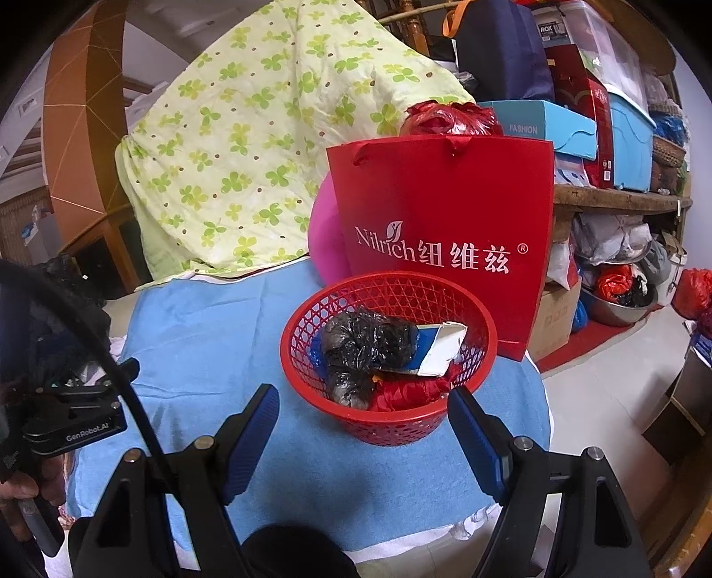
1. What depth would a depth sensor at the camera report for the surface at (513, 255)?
29.6 cm.
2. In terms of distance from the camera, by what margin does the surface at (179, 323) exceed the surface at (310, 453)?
37.3 cm.
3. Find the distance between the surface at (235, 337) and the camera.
57.2 cm.
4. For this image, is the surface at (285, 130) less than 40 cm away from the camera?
No.
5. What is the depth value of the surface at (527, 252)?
28.4 cm.
